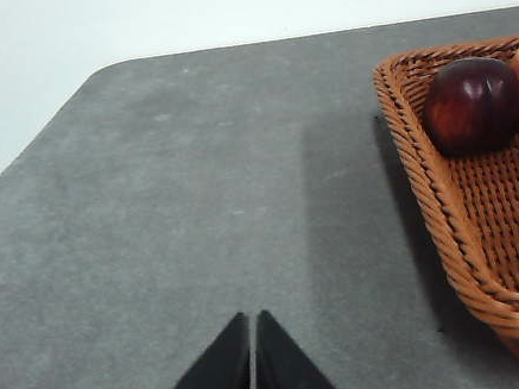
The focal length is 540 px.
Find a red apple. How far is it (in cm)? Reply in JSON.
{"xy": [473, 102], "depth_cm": 34.2}
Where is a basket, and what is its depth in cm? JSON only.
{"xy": [504, 220], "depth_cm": 31.0}
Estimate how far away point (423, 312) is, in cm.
27.7
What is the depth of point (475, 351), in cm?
25.2
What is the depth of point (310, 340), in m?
0.272
